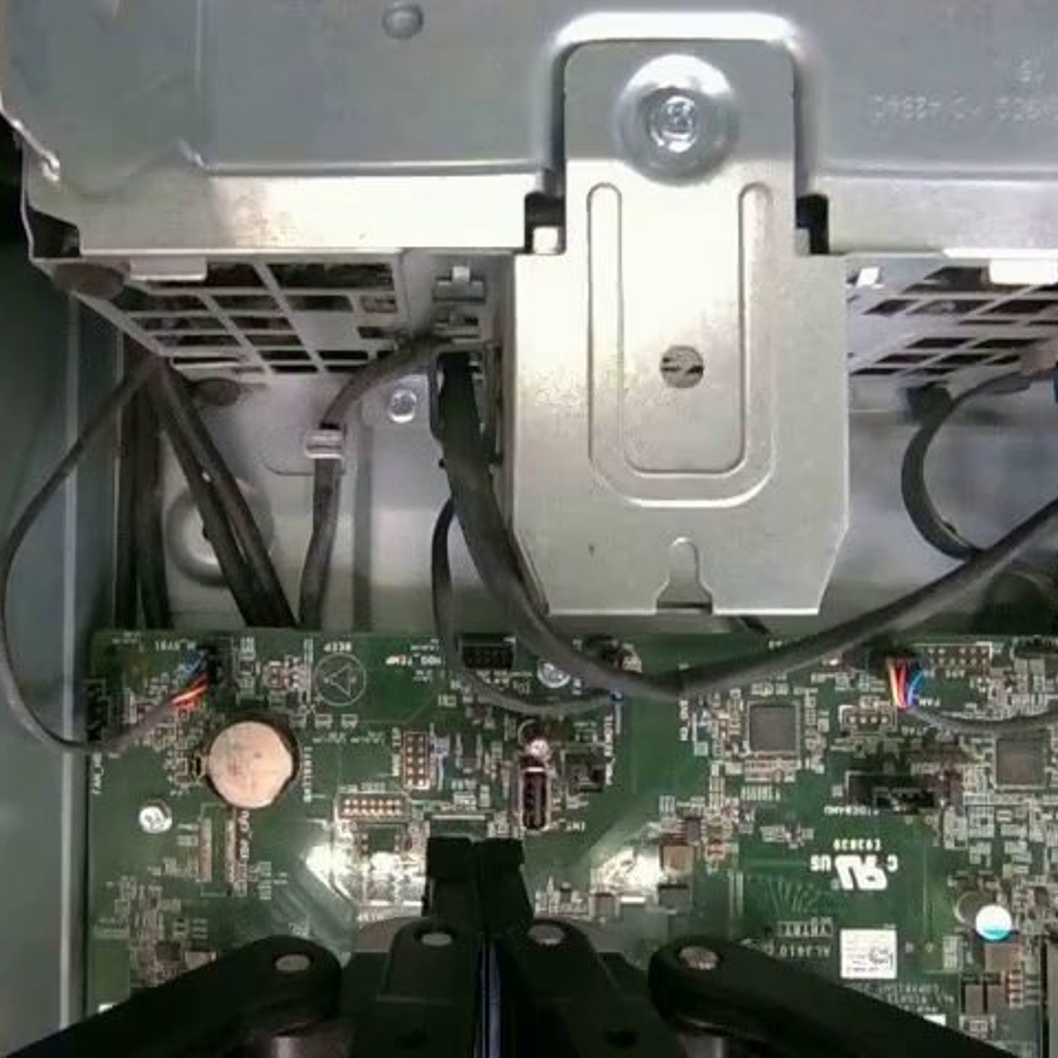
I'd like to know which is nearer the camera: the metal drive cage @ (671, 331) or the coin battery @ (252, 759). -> The metal drive cage is the nearer one.
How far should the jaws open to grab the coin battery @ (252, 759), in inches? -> 0.8 in, roughly.
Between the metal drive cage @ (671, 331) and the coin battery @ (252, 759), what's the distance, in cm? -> I'd say 13.3 cm.
